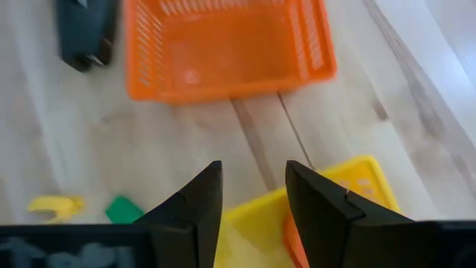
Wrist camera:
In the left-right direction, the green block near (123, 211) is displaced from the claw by 4 inches to the left.
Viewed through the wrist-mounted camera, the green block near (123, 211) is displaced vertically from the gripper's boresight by 3 inches down.
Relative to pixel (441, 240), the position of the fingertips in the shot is higher.
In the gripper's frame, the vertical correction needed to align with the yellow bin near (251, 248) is 4 inches down.
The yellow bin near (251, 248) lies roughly 5 inches from the fingertips.
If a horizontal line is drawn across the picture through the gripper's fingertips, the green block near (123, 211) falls below it.
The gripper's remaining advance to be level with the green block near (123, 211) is 3 inches.
